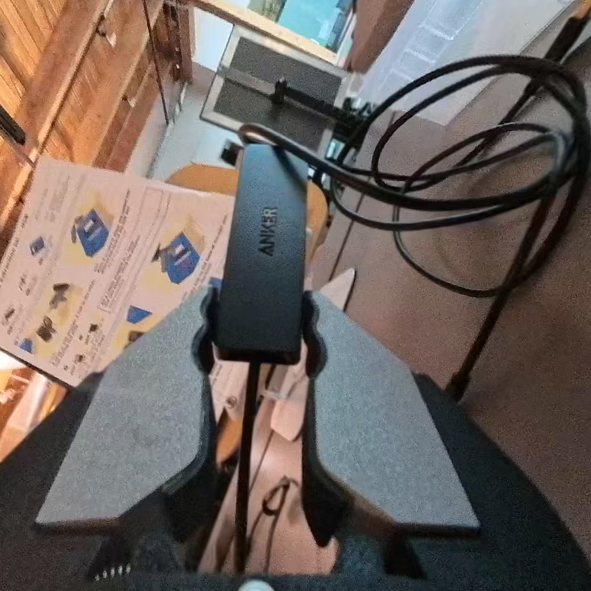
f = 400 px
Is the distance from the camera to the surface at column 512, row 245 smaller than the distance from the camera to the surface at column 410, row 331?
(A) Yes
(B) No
(A)
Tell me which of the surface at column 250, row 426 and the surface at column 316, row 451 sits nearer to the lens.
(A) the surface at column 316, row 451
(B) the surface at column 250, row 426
(A)
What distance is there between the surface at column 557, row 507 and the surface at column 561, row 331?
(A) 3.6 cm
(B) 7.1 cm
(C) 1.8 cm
(B)
